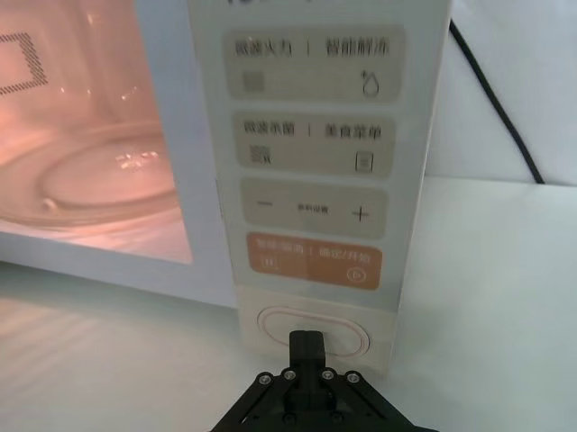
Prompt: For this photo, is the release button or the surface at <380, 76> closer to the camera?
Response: surface at <380, 76>

